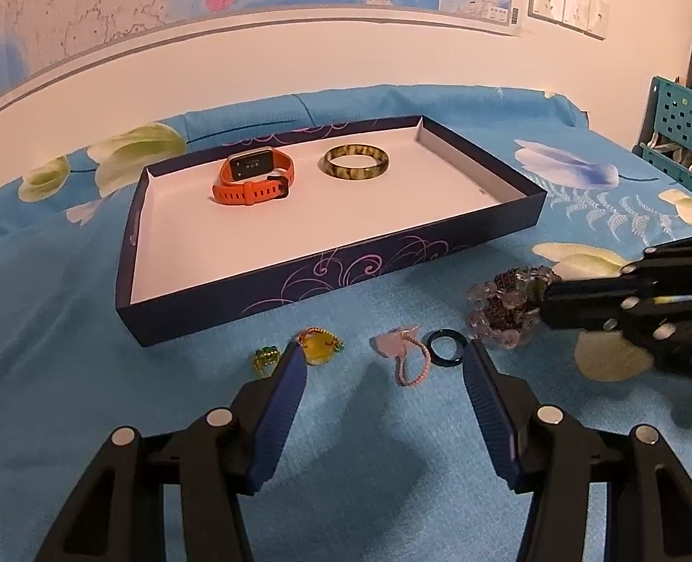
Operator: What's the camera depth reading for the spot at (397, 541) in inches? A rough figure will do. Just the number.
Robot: 4
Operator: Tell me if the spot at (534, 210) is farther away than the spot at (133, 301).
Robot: Yes.
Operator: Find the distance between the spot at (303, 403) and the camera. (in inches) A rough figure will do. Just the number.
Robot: 6
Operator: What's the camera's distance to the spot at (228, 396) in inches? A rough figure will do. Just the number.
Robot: 6
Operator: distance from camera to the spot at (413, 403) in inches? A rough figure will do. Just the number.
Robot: 6
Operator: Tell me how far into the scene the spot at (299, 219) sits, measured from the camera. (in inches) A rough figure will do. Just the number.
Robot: 10
